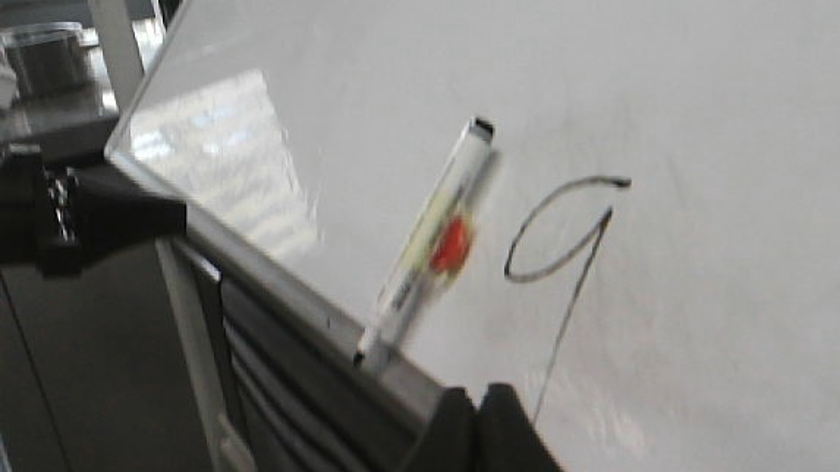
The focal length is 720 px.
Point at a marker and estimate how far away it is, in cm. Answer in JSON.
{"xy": [474, 147], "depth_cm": 38.1}
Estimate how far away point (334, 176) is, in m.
0.497
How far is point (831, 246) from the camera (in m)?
0.255
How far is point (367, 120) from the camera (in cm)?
49.2
